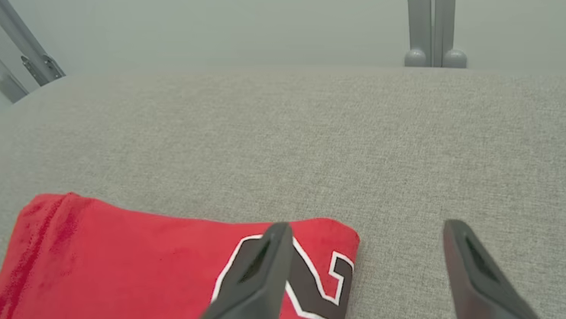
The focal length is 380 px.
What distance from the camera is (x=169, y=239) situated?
22.9 centimetres

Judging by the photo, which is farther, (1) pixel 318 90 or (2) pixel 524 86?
(1) pixel 318 90

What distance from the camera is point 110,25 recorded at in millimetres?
969

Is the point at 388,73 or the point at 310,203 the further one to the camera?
the point at 388,73

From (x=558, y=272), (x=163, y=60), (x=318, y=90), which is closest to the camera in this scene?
(x=558, y=272)

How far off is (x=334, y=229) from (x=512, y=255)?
0.103 m

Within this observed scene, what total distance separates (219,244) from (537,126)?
24.5cm

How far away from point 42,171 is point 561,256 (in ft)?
1.448

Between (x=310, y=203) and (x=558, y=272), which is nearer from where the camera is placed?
(x=558, y=272)

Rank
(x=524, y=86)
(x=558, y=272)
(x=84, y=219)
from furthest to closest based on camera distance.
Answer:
(x=524, y=86) > (x=84, y=219) > (x=558, y=272)

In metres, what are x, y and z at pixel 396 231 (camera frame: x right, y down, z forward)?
(0.071, 0.045, 0.227)

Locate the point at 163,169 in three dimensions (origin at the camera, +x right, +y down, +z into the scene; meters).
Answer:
(-0.099, 0.010, 0.344)

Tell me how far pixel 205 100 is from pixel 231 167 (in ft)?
0.421

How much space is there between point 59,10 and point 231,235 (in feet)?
3.291

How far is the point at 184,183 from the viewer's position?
1.059 ft

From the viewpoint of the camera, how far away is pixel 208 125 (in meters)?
0.381

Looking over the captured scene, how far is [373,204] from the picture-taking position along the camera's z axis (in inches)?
9.76

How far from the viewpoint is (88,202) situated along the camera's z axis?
0.270 meters

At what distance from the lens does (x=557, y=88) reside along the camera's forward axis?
0.995 ft

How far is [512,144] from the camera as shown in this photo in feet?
0.839

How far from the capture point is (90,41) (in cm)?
103.9

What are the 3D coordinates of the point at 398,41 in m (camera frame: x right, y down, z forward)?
(0.205, -0.209, 0.670)

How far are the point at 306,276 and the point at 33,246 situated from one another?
17.7 centimetres
